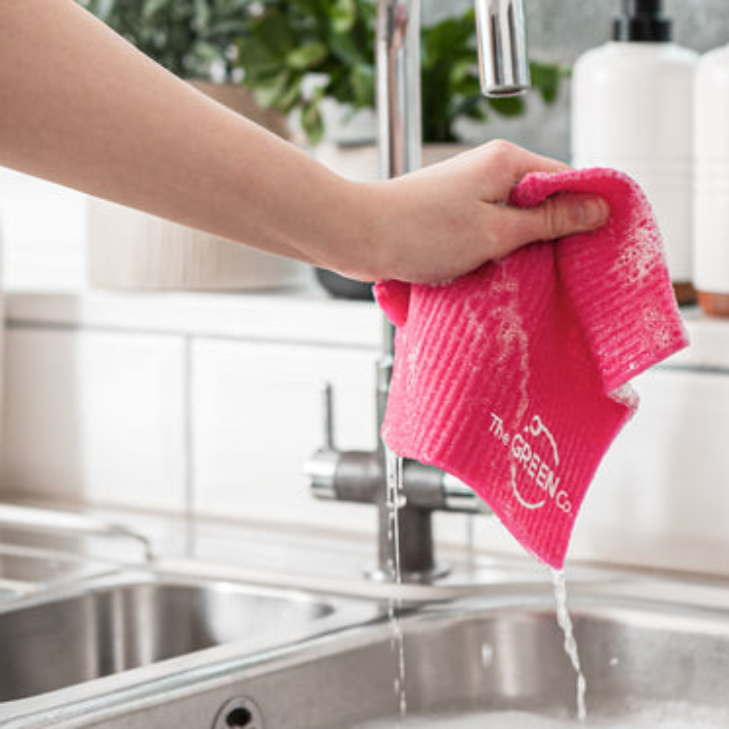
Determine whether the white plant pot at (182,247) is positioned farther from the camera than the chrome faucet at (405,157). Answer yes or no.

yes

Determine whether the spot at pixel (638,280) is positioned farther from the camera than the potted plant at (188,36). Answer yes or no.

no

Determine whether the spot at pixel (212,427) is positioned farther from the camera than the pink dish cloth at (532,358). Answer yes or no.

yes

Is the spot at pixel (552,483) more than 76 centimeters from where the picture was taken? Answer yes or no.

yes

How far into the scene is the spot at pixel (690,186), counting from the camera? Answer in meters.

around 1.420 meters

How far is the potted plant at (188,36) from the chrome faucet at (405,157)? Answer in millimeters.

around 300 millimeters

